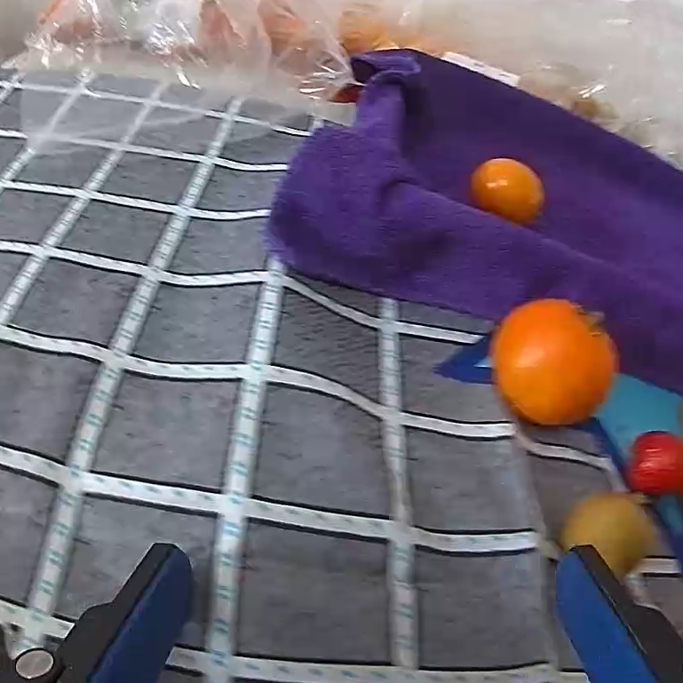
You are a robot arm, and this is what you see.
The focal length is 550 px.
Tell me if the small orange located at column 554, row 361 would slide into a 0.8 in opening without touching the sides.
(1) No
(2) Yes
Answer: 1
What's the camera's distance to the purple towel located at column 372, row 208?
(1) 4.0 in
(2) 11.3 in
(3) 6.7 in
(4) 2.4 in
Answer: 3
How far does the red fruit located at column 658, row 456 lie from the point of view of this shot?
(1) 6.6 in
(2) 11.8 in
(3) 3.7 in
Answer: 1
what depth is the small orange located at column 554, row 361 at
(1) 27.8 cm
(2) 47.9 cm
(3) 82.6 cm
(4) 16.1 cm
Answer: 4
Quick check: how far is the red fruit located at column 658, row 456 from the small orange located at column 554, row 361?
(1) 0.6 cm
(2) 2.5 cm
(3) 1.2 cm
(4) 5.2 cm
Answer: 4
